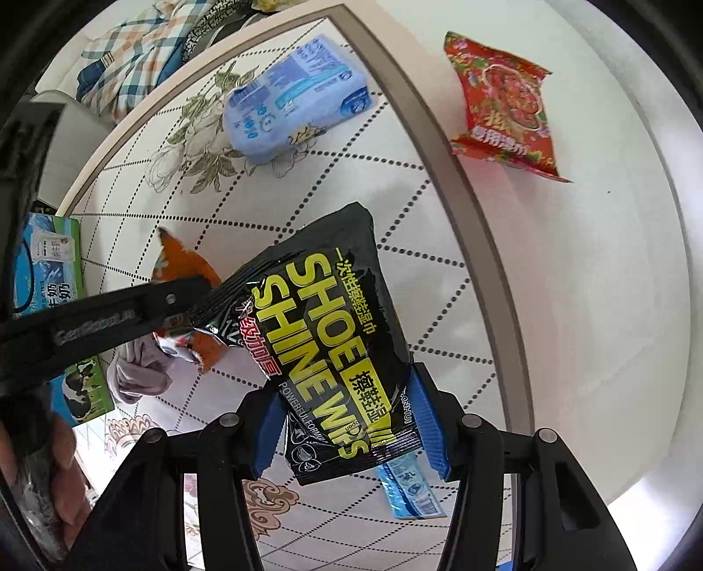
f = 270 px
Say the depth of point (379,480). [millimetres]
160 millimetres
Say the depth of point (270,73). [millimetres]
118 millimetres
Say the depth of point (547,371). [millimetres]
135 millimetres
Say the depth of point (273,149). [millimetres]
139 millimetres
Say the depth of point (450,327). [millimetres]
144 millimetres
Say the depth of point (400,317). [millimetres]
148 millimetres
